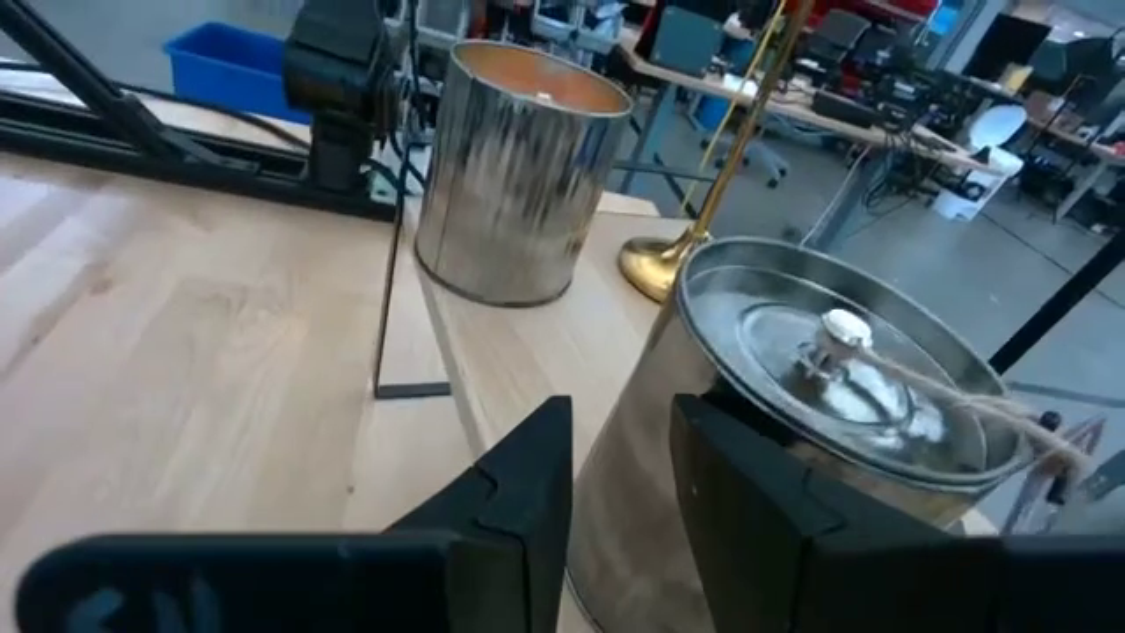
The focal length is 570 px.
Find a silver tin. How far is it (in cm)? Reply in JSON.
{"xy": [533, 115], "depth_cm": 19.8}
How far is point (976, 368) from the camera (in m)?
0.125
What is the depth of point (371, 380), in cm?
38.9
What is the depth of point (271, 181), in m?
0.511
